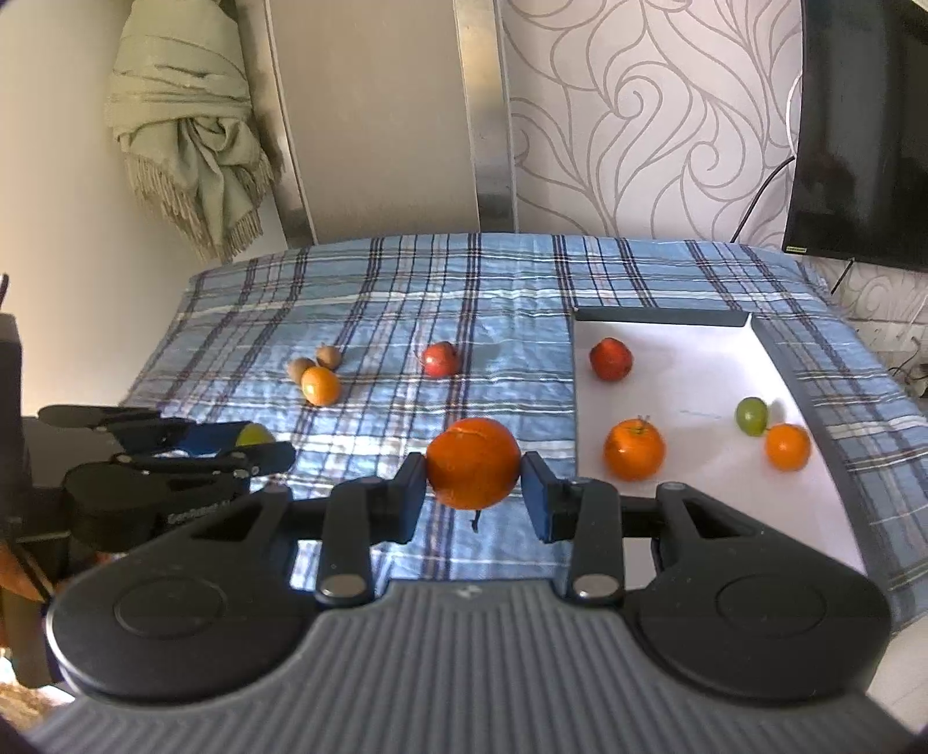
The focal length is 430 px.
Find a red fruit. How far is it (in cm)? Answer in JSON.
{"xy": [611, 360], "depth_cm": 32.3}
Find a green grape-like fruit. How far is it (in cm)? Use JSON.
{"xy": [751, 415], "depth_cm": 25.8}
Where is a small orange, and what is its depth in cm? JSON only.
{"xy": [787, 445], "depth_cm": 22.4}
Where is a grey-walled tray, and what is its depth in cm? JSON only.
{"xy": [662, 318], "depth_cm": 35.1}
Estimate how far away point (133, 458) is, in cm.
14.7
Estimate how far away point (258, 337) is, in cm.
45.4
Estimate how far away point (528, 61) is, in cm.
52.1
